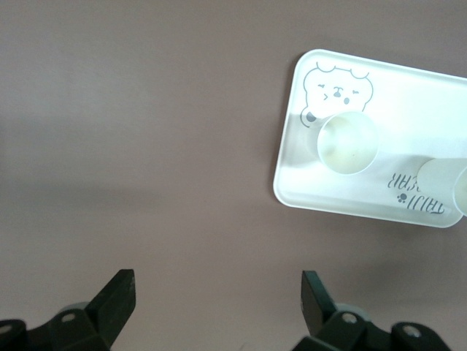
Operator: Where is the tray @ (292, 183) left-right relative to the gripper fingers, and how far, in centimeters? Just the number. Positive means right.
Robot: 9.3
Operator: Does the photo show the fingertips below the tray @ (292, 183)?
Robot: yes
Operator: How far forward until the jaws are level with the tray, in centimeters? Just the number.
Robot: 25.6
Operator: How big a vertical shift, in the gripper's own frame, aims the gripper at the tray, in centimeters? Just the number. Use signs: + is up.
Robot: 3.2
